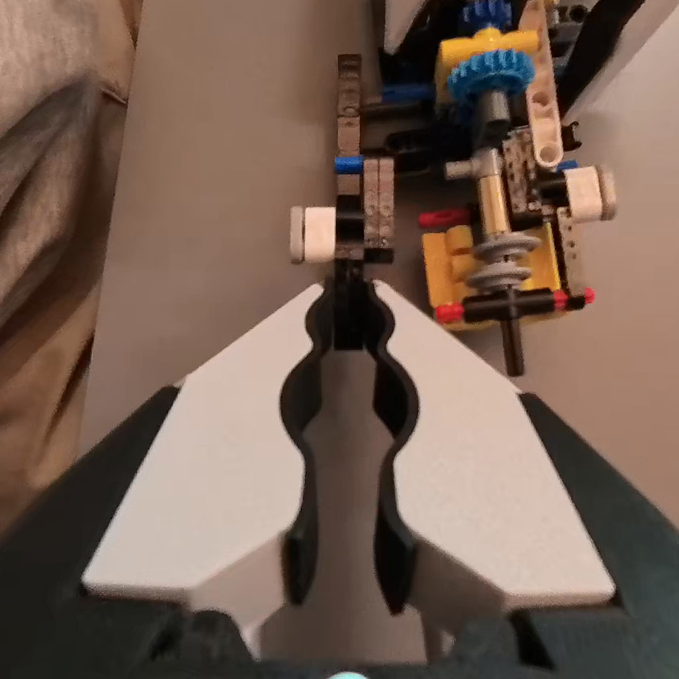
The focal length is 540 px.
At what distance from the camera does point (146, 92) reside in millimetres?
206

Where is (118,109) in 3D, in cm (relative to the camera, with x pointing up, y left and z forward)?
(10.1, 9.5, 23.8)

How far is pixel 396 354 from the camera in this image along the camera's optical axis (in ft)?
0.34

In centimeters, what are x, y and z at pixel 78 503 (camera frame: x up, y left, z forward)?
(-2.2, 3.5, 7.5)

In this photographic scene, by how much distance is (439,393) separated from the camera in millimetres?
94

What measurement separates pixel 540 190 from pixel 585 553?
0.342 feet

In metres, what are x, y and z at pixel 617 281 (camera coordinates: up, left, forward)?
(0.020, -0.094, 0.181)

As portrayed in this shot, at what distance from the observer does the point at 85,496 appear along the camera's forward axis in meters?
0.08

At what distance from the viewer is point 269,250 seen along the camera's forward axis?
19.4cm

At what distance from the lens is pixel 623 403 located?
0.579 ft

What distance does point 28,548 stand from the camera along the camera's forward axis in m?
0.07

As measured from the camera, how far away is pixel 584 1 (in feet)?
0.63

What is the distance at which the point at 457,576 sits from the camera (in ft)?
0.22
